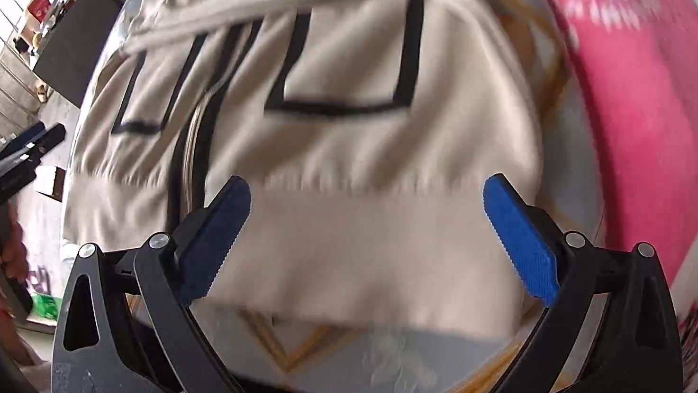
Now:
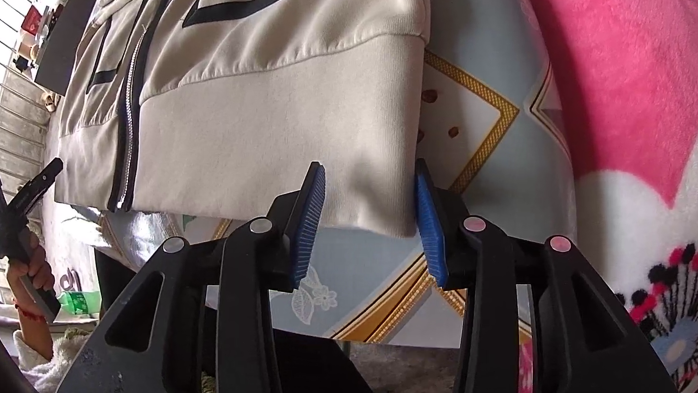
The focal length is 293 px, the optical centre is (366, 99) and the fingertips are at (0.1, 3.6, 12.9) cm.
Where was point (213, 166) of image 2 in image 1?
[318, 275]
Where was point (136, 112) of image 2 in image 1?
[198, 196]
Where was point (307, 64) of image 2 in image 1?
[427, 200]
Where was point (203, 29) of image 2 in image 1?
[293, 123]
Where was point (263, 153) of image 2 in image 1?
[374, 274]
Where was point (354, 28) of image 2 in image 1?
[478, 172]
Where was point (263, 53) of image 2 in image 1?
[377, 177]
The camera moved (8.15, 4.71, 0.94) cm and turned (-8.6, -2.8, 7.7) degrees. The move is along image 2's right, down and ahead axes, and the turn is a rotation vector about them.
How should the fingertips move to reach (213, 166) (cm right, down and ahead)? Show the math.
In image 1: (318, 275)
Lens distortion: too large to triangulate
Depth by eye ≈ 15.4 cm
Right of the camera ≈ -9.1 cm
Down from the camera ≈ 4.0 cm
Offset = (right, down, depth) - fingertips = (-9.1, 4.0, 15.4) - (0.1, 3.6, 12.9) = (-9.2, 0.4, 2.5) cm
Between the fingers? no
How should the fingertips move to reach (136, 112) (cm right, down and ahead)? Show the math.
In image 1: (198, 196)
Lens distortion: too large to triangulate
Depth by eye ≈ 18.8 cm
Right of the camera ≈ -19.2 cm
Down from the camera ≈ 1.1 cm
Offset = (right, down, depth) - fingertips = (-19.2, 1.1, 18.8) - (0.1, 3.6, 12.9) = (-19.3, -2.5, 5.9) cm
Between the fingers? no
